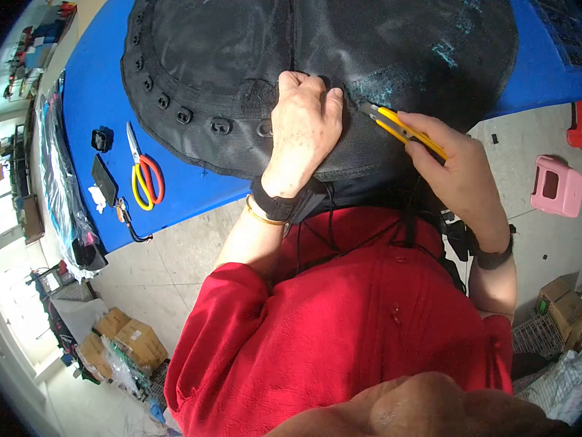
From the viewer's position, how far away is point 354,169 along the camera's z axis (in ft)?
0.96

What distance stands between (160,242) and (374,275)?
1685 mm

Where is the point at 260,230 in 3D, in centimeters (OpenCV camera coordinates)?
(-4.0, 1.6, 29.5)

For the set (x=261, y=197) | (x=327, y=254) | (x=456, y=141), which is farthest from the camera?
(x=327, y=254)

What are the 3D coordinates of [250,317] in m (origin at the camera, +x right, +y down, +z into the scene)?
(-0.045, 0.109, 0.227)

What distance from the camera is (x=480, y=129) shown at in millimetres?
698

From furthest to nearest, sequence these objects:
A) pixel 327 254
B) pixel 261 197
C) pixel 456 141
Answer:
1. pixel 327 254
2. pixel 261 197
3. pixel 456 141

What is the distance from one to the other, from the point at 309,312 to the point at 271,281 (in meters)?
0.16

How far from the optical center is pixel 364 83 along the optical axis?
0.25 meters

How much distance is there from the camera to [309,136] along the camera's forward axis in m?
0.23

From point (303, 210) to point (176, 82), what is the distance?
337mm

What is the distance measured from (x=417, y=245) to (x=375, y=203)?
10.4 centimetres

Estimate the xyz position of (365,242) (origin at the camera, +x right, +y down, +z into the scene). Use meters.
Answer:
(0.119, 0.039, 0.344)

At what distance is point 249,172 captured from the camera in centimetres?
32.7

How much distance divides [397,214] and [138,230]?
1.911 feet

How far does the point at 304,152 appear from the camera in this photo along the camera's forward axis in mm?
233

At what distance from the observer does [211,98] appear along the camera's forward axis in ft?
0.98

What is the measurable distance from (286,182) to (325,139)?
0.07 meters

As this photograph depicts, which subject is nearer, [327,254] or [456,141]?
[456,141]

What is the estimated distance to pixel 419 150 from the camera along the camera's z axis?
21.0 centimetres

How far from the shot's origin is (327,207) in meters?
0.39

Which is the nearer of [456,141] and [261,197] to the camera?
[456,141]
